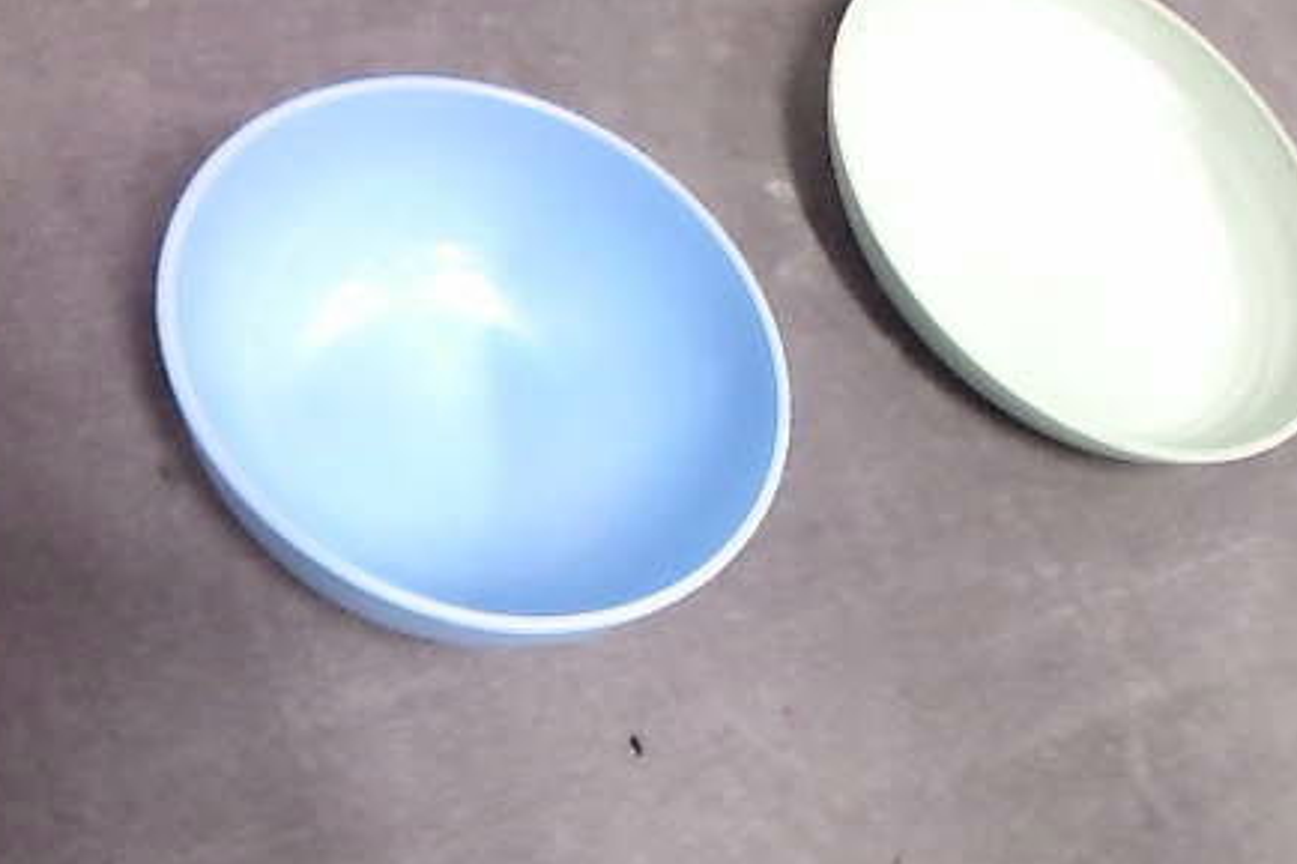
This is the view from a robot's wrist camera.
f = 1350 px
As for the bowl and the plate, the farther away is the plate.
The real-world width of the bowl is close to 13.9cm.
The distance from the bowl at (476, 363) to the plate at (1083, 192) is 24.3cm.
